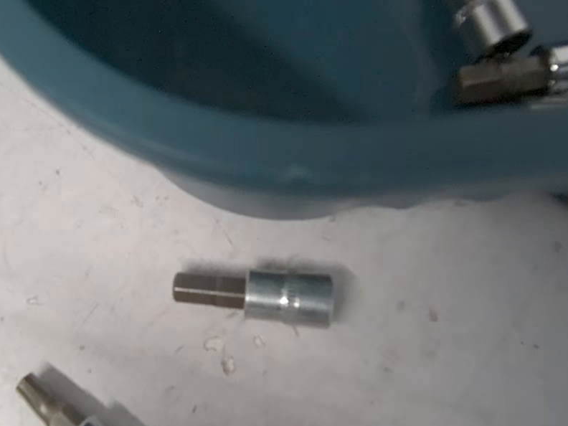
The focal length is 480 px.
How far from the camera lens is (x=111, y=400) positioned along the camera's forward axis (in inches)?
3.92

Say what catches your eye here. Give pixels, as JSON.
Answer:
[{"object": "box wall", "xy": [257, 151]}]

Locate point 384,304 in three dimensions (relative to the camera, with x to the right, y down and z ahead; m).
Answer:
(0.021, 0.019, 0.111)

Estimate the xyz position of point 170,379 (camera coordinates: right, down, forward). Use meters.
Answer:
(-0.025, 0.035, 0.102)

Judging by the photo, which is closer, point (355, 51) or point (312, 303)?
point (312, 303)

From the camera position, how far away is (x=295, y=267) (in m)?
0.111

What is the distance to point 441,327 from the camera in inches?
4.36

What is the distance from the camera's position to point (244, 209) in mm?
112

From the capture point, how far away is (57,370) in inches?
3.93

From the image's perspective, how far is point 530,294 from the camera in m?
0.114

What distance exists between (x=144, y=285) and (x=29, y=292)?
0.090 ft

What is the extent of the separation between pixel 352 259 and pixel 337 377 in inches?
0.95

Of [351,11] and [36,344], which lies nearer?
[36,344]

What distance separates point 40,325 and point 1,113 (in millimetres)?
52

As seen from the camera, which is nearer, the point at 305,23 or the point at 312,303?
the point at 312,303

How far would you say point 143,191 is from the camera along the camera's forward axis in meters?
0.111

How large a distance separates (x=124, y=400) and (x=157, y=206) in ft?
0.138

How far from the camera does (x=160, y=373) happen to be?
102 mm
